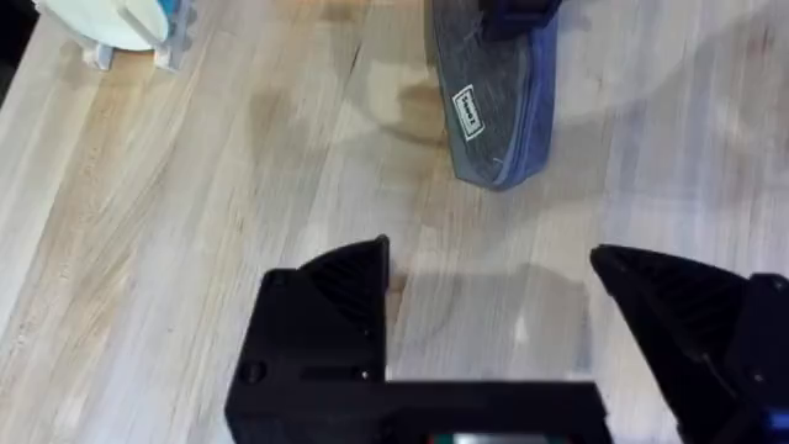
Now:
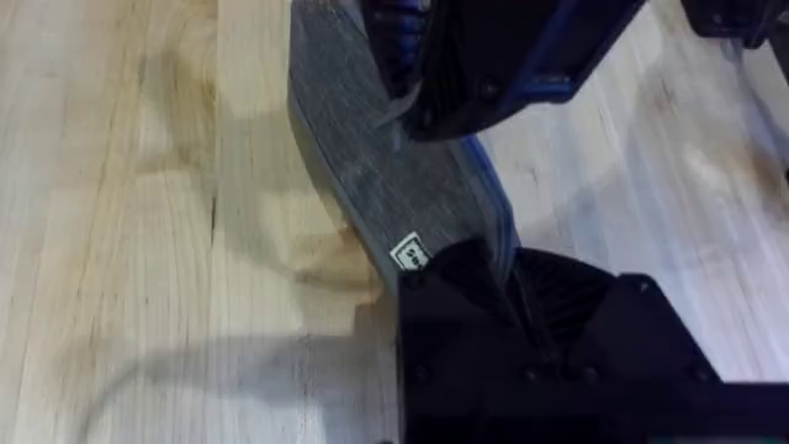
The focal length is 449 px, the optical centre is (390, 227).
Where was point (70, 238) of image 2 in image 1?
[270, 52]
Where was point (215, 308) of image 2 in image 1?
[341, 116]
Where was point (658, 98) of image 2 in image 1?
[754, 42]
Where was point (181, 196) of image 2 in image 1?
[339, 40]
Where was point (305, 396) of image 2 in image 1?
[380, 183]
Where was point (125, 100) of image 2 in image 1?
out of view
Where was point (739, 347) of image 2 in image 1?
[721, 256]
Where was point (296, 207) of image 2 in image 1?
[409, 64]
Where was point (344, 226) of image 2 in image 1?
[437, 85]
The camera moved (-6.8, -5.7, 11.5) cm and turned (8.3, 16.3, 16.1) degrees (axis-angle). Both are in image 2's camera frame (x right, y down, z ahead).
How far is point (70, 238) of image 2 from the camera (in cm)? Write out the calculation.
Match in image 1: (270, 52)
Lens distortion: small
Corrected for the turn = (270, 52) rotated by (-8.3, -16.3, -16.1) degrees = (86, 166)
Shift in y = 166 - 238 = -72 px
Pixels from centre = 166 - 227 = -61 px
Depth = (focal length * move down - pixels from centre * move ahead) / shift = (449 * (-5.7) - (-61) * 11.5) / (-72) = (-2559.3 - (-701.5)) / (-72) = -1857.8 / (-72) = 25.8 cm
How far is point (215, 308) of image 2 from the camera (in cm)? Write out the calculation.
Match in image 1: (341, 116)
Lens distortion: small
Corrected for the turn = (341, 116) rotated by (-8.3, -16.3, -16.1) degrees = (186, 214)
Shift in y = 214 - 308 = -94 px
Pixels from centre = 214 - 227 = -13 px
Depth = (focal length * move down - pixels from centre * move ahead) / shift = (449 * (-5.7) - (-13) * 11.5) / (-94) = (-2559.3 - (-149.5)) / (-94) = -2409.8 / (-94) = 25.6 cm
